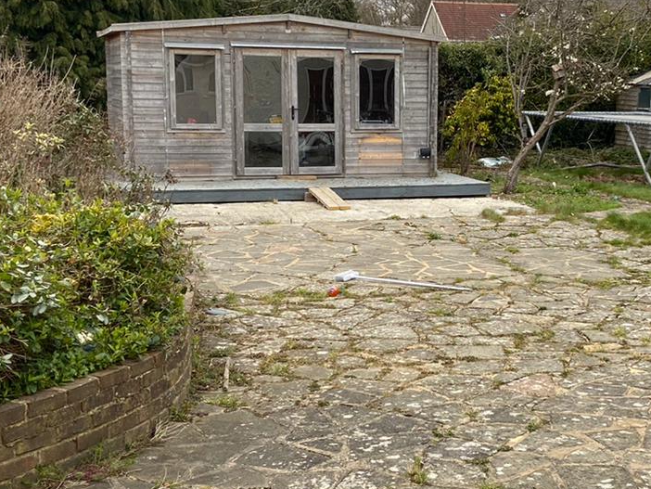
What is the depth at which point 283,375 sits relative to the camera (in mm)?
6138

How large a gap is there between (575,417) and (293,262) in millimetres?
4939

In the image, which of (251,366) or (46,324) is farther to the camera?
(251,366)

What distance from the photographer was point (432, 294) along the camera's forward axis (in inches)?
330

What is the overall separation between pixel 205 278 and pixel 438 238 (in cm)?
329

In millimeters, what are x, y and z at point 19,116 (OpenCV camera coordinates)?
(-2410, -1023, 8326)

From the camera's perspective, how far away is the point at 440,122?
2031 cm

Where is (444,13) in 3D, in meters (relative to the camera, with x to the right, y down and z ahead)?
(4.68, -9.05, 38.75)

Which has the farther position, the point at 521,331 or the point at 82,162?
the point at 82,162

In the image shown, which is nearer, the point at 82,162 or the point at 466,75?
the point at 82,162

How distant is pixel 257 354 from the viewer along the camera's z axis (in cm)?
660

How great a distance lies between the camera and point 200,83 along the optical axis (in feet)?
52.1

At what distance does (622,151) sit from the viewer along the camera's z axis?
20.1m

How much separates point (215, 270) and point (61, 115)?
2.09 metres

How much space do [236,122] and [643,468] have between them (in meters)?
12.2

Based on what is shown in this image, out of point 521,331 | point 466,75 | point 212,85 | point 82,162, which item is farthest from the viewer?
point 466,75

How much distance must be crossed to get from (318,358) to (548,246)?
5.07 meters

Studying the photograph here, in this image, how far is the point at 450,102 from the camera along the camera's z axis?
20.3m

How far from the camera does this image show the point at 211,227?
12268 mm

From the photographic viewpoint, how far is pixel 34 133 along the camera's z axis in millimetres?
8193

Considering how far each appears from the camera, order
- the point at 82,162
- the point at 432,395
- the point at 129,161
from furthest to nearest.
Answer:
the point at 129,161
the point at 82,162
the point at 432,395

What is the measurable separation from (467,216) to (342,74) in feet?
13.6

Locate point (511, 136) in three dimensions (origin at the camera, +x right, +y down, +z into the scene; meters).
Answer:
(3.78, -2.19, 19.99)
